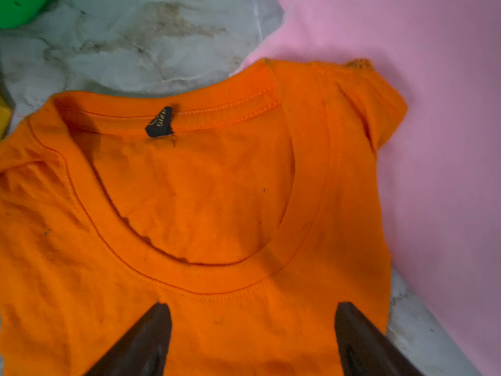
Query: Align with the pink t-shirt at pixel (481, 157): left or right?
Result: Right, judging by the image.
Query: How much more must the gripper move forward for its fingers to be level with the orange t-shirt at pixel (197, 210)? Roughly is fine.
Result: 2 inches forward.
Query: if the hand moves 5.3 inches straight ahead, does it still fall short of the pink t-shirt at pixel (481, 157)
Return a boolean.
Result: false
